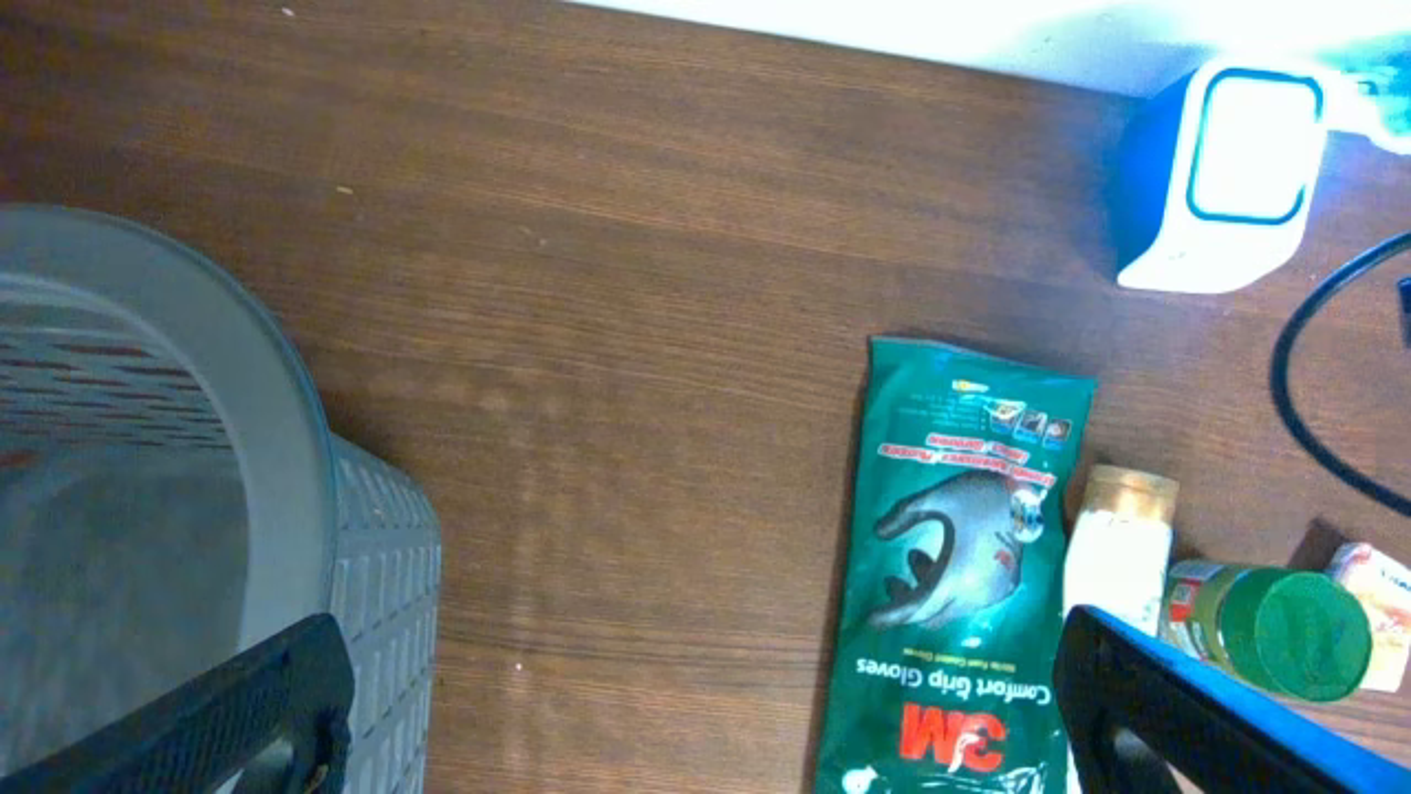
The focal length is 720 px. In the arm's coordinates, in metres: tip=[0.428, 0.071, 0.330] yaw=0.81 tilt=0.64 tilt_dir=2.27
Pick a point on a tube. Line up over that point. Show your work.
Tube: pixel (1116, 563)
Going straight down, the gripper lands at: (657, 556)
Offset right in the picture ≈ 0.265 m
Offset up in the picture ≈ -0.002 m
Picture right, in the arm's axes = (cos(yaw), sin(yaw)) = (cos(0.81), sin(0.81)) = (0.689, 0.724)
Picture up, in the arm's axes = (-sin(yaw), cos(yaw)) = (-0.724, 0.689)
Move = offset right × picture right + offset up × picture up = 0.265 × (0.689, 0.724) + (-0.002) × (-0.724, 0.689) = (0.184, 0.190) m
Target = tip + move = (0.428, 0.071) + (0.184, 0.190) = (0.612, 0.261) m
Distance to move = √(0.184² + 0.190²) = 0.264 m
Lined up already (within 0.02 m)? 0.264 ≥ 0.02, so no
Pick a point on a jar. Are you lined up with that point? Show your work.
Jar: pixel (1286, 631)
Going straight down, the gripper lands at: (657, 556)
Offset right in the picture ≈ 0.324 m
Offset up in the picture ≈ -0.034 m
Picture right, in the arm's axes = (cos(yaw), sin(yaw)) = (cos(0.81), sin(0.81)) = (0.689, 0.724)
Picture up, in the arm's axes = (-sin(yaw), cos(yaw)) = (-0.724, 0.689)
Move = offset right × picture right + offset up × picture up = 0.324 × (0.689, 0.724) + (-0.034) × (-0.724, 0.689) = (0.248, 0.211) m
Target = tip + move = (0.428, 0.071) + (0.248, 0.211) = (0.676, 0.282) m
Distance to move = √(0.248² + 0.211²) = 0.326 m
Lined up (within 0.02 m)? 0.326 ≥ 0.02, so no
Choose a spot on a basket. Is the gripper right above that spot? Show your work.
Basket: pixel (199, 508)
Going straight down, the gripper lands at: (657, 556)
Offset right in the picture ≈ -0.258 m
Offset up in the picture ≈ 0.024 m
Picture right, in the arm's axes = (cos(yaw), sin(yaw)) = (cos(0.81), sin(0.81)) = (0.689, 0.724)
Picture up, in the arm's axes = (-sin(yaw), cos(yaw)) = (-0.724, 0.689)
Move = offset right × picture right + offset up × picture up = -0.258 × (0.689, 0.724) + 0.024 × (-0.724, 0.689) = (-0.195, -0.170) m
Target = tip + move = (0.428, 0.071) + (-0.195, -0.170) = (0.233, -0.099) m
Distance to move = √((-0.195)² + (-0.170)²) = 0.259 m
Lined up (within 0.02 m)? 0.259 ≥ 0.02, so no
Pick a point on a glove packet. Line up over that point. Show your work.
Glove packet: pixel (960, 574)
Going straight down, the gripper lands at: (657, 556)
Offset right in the picture ≈ 0.177 m
Offset up in the picture ≈ -0.009 m
Picture right, in the arm's axes = (cos(yaw), sin(yaw)) = (cos(0.81), sin(0.81)) = (0.689, 0.724)
Picture up, in the arm's axes = (-sin(yaw), cos(yaw)) = (-0.724, 0.689)
Move = offset right × picture right + offset up × picture up = 0.177 × (0.689, 0.724) + (-0.009) × (-0.724, 0.689) = (0.128, 0.122) m
Target = tip + move = (0.428, 0.071) + (0.128, 0.122) = (0.556, 0.193) m
Distance to move = √(0.128² + 0.122²) = 0.177 m
Lined up already (within 0.02 m)? 0.177 ≥ 0.02, so no
